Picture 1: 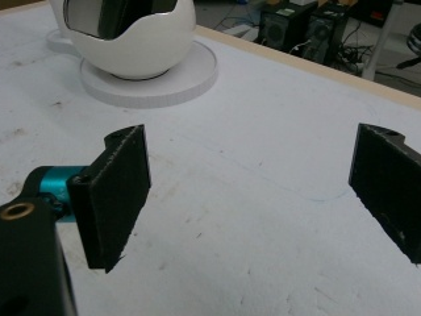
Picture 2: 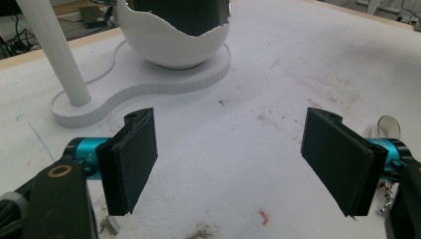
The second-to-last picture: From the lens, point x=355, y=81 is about 362 millimeters away.
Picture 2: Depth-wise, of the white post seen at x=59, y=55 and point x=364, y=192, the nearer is point x=364, y=192.
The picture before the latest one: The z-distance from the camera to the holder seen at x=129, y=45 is 271 millimeters.
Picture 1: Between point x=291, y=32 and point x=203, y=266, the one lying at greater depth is point x=291, y=32.
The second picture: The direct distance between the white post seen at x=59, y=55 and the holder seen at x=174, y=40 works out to 108 millimeters.
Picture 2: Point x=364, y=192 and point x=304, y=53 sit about 343 millimeters from each other.
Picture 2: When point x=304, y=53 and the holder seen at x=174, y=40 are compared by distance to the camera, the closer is the holder seen at x=174, y=40.
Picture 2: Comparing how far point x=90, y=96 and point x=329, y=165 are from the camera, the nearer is point x=329, y=165.
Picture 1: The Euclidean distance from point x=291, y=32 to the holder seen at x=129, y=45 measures 1413 millimeters.
